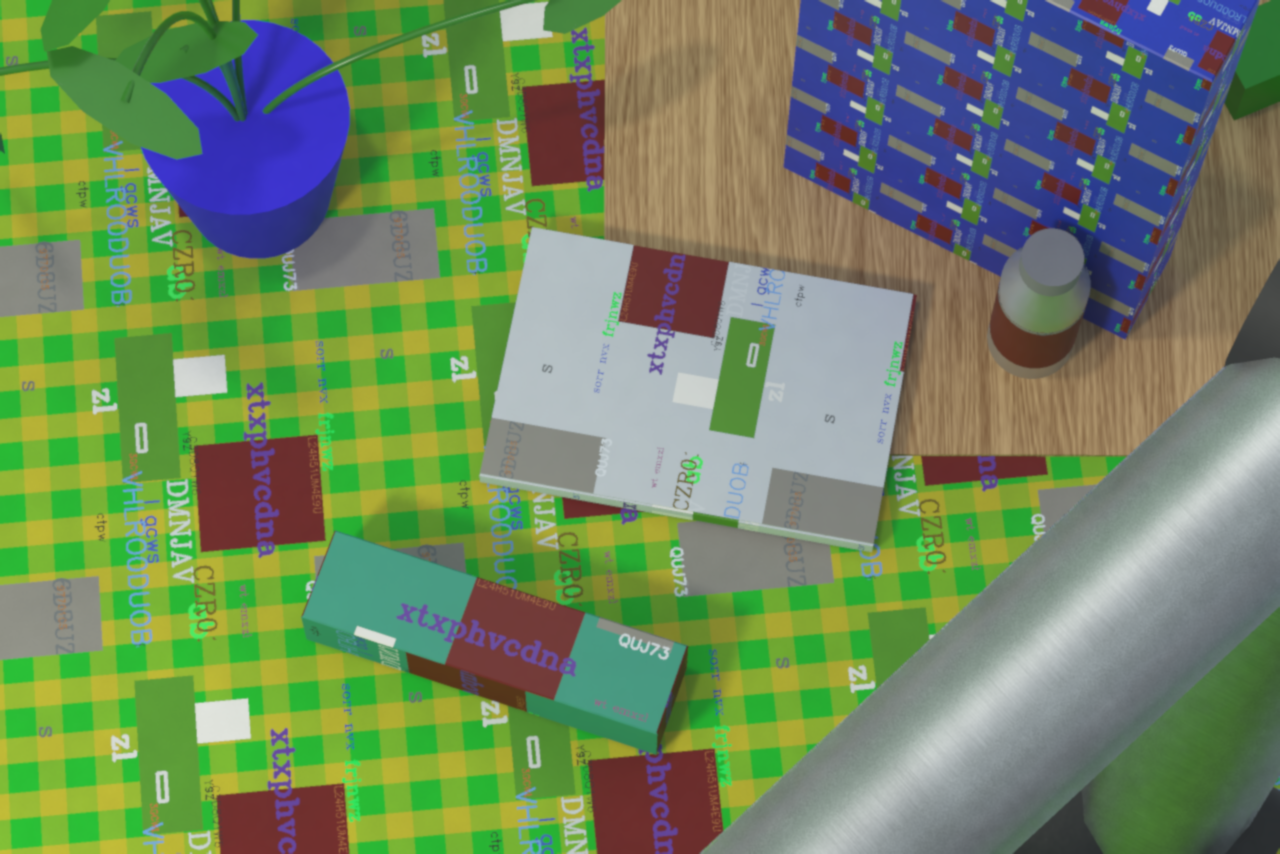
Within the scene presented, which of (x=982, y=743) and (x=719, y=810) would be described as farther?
(x=719, y=810)

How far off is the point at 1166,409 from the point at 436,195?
0.387 m

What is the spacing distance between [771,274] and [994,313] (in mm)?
118

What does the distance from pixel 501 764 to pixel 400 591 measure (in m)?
0.098

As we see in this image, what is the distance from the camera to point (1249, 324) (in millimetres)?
1415

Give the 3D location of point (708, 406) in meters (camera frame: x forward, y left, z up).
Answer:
(1.977, -0.034, 0.010)

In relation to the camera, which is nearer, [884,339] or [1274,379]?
[1274,379]

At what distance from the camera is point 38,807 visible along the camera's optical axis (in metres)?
1.918

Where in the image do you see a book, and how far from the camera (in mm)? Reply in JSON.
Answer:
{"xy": [699, 389], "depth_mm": 1981}

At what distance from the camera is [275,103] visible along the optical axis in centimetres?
193.4

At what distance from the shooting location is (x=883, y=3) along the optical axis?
1.809 meters

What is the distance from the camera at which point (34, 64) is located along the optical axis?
1833 mm

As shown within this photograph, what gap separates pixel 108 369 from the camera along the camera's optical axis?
78.57 inches

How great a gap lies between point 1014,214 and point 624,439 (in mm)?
223

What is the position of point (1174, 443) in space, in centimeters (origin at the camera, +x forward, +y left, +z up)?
(142.4, -19.2, -0.6)

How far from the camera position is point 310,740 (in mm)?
1930

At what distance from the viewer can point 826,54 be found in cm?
188.8

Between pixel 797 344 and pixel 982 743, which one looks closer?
pixel 982 743

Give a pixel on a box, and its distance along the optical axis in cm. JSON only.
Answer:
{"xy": [495, 642], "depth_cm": 190.8}
